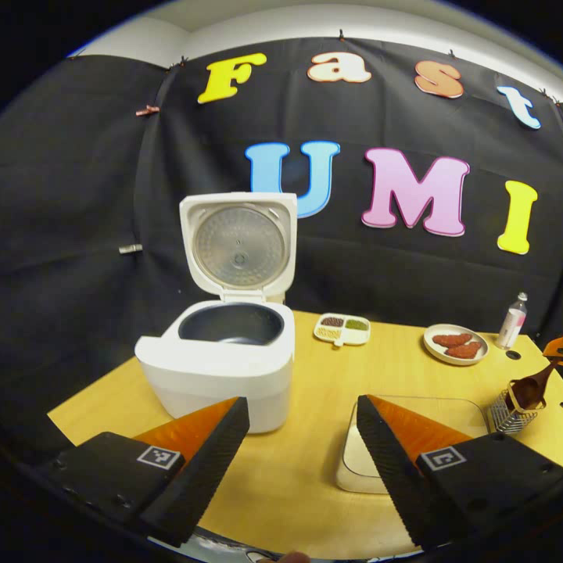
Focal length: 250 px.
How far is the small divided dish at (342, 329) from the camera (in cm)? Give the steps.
Physical size ≈ 16.2 cm
Opposite edges: (315, 326), (370, 334)
Size in pixels = sqrt((370 - 315)^2 + (334 - 326)^2) = 56 px
Distance from the camera = focal length * physical size / size in pixels = 250 * 16.2 / 56 = 72.3 cm
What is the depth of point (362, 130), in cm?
65.0
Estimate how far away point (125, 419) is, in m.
0.314
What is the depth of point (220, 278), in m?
0.533
